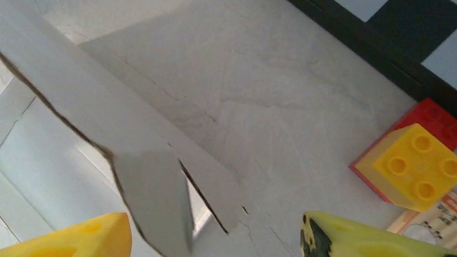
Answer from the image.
Which sideways error, right or left from the camera's view, does the red brick at pixel (426,115) have when the gripper is the reference? Right
Suppose you tipped the photo onto its side so its top edge faced right. Which of the yellow brick at pixel (411,164) or the red brick at pixel (426,115) would sit nearer the right edge? The red brick
